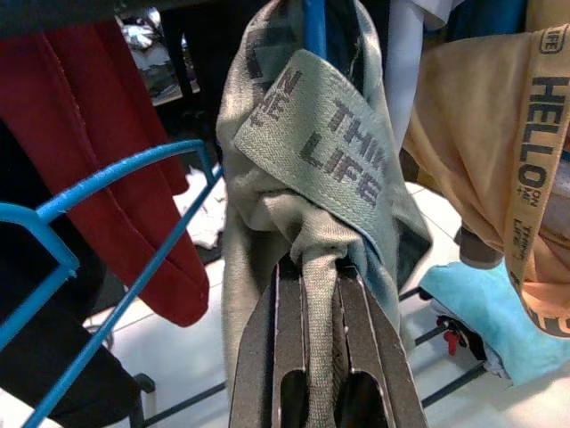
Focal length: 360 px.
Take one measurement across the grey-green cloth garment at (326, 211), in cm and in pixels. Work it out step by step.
True size ≈ 6.8 cm
Opposite edges: (227, 215), (416, 209)
Apparent size = √((416 - 227)² + (215 - 209)²) = 189 px
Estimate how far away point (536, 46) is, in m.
0.268
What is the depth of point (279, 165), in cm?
9.6
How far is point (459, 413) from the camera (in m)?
0.784
